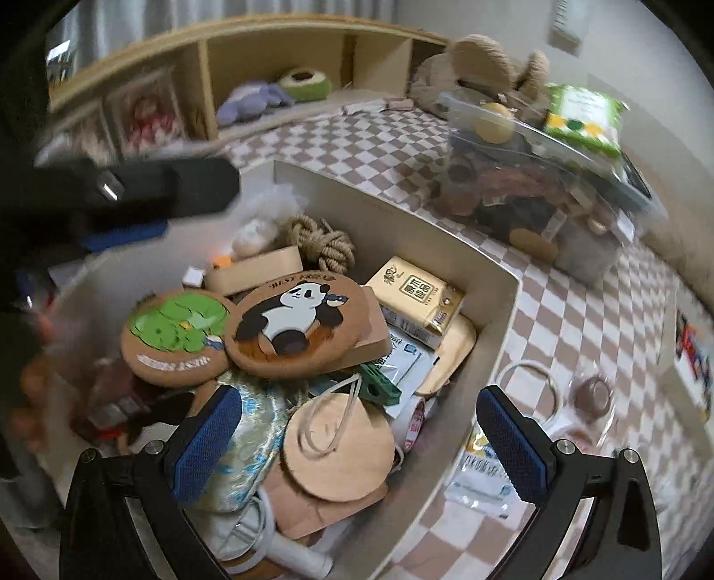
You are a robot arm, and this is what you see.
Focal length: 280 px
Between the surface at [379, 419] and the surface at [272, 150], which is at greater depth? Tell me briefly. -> It would be the surface at [272, 150].
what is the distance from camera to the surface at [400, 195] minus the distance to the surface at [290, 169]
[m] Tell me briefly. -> Approximately 0.187 metres.
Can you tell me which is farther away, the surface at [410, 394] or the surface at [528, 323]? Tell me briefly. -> That's the surface at [528, 323].
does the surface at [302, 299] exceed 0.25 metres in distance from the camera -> No
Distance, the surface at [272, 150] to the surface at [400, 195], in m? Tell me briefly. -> Estimated: 0.280 metres.
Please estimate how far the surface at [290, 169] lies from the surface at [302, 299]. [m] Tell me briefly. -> Roughly 0.151 metres.
